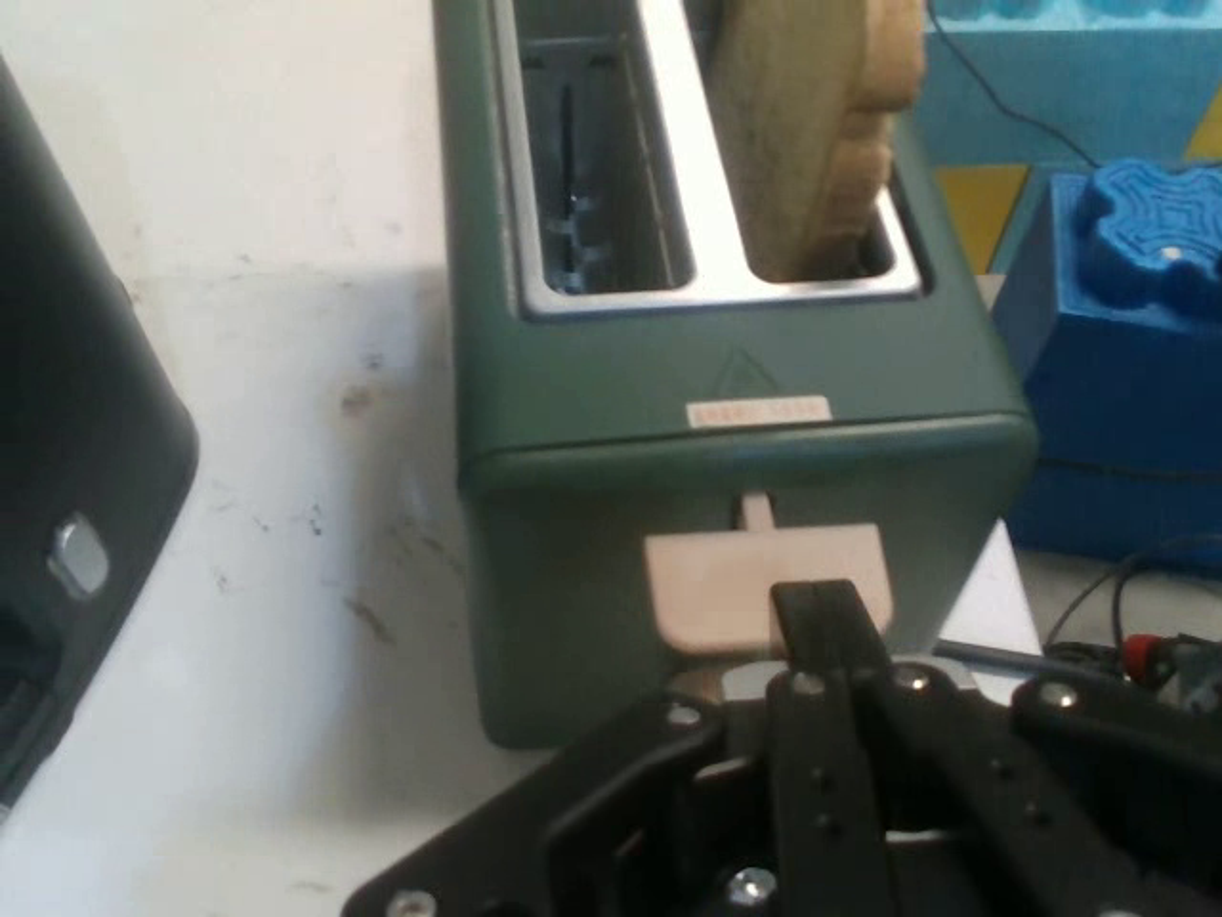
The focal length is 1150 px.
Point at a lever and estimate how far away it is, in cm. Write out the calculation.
Pixel: (734, 581)
Edge pixels: (650, 592), (882, 553)
Size in the image = √((882 − 650)² + (592 − 553)²) = 235 px
Real size ≈ 5.0 cm
Depth = focal length × real size ÷ size in the image = 1150 × 5.0 ÷ 235 = 24.5 cm
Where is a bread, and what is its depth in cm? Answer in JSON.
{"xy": [812, 134], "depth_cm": 28.4}
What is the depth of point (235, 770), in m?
0.35
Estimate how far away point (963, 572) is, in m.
0.29
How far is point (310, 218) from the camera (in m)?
0.49
